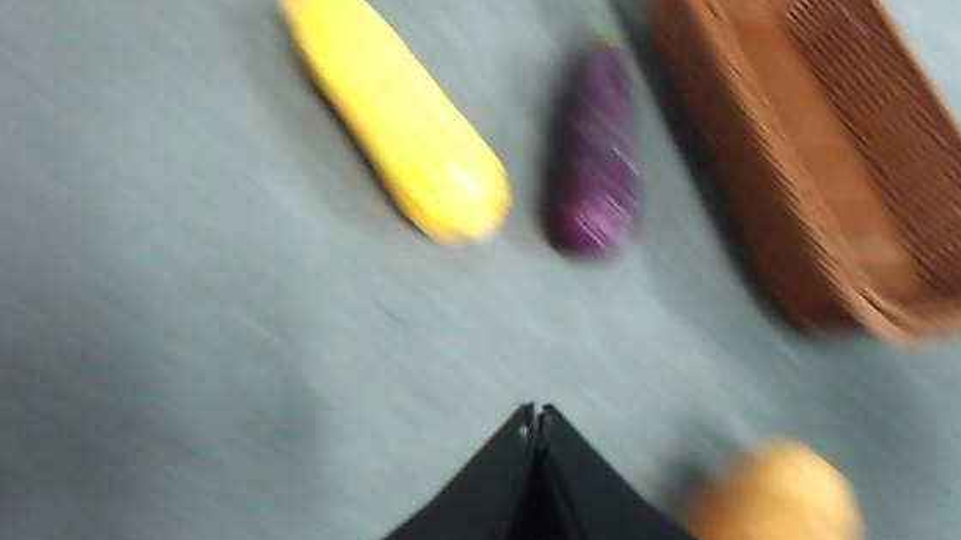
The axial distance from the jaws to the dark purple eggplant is 223 mm.
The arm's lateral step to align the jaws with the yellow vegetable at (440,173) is 37 mm left.
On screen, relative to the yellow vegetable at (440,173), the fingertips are lower.
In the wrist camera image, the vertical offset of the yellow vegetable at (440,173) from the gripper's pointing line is 1 mm up.
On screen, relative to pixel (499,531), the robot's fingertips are higher.
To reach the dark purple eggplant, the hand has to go right.
